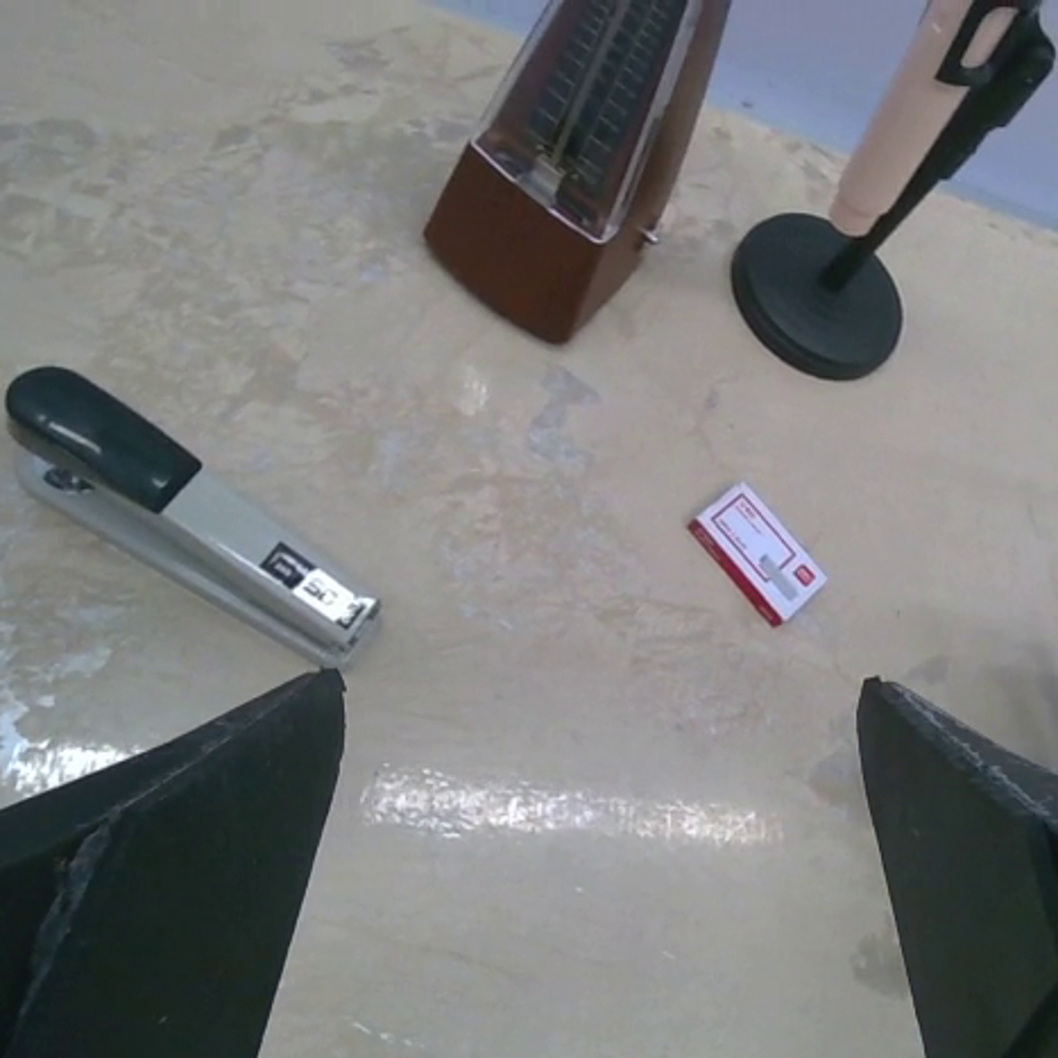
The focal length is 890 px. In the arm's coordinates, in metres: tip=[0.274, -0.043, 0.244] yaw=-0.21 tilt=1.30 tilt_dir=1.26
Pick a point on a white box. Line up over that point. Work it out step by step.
White box: at (737, 526)
Spot straight below the gripper: (416, 849)
Error right in the picture ~ 0.141 m
Error up in the picture ~ 0.161 m
Picture right, in the arm's axes = (cos(yaw), sin(yaw)) = (cos(-0.21), sin(-0.21)) = (0.978, -0.208)
Picture up, in the arm's axes = (-sin(yaw), cos(yaw)) = (0.208, 0.978)
Move = error right * picture right + error up * picture up = 0.141 * (0.978, -0.208) + 0.161 * (0.208, 0.978) = (0.171, 0.128) m
New position = tip + move = (0.274, -0.043) + (0.171, 0.128) = (0.445, 0.085) m
Distance to move = sqrt(0.171**2 + 0.128**2) = 0.214 m
Lined up already (within 0.02 m)? 0.214 >= 0.02, so no
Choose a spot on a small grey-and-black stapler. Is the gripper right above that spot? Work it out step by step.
Small grey-and-black stapler: at (98, 463)
Spot straight below the gripper: (416, 849)
Error right in the picture ~ -0.129 m
Error up in the picture ~ 0.114 m
Picture right, in the arm's axes = (cos(yaw), sin(yaw)) = (cos(-0.21), sin(-0.21)) = (0.978, -0.208)
Picture up, in the arm's axes = (-sin(yaw), cos(yaw)) = (0.208, 0.978)
Move = error right * picture right + error up * picture up = -0.129 * (0.978, -0.208) + 0.114 * (0.208, 0.978) = (-0.102, 0.138) m
New position = tip + move = (0.274, -0.043) + (-0.102, 0.138) = (0.172, 0.095) m
Distance to move = sqrt((-0.102)**2 + 0.138**2) = 0.172 m
Lined up (within 0.02 m)? 0.172 >= 0.02, so no
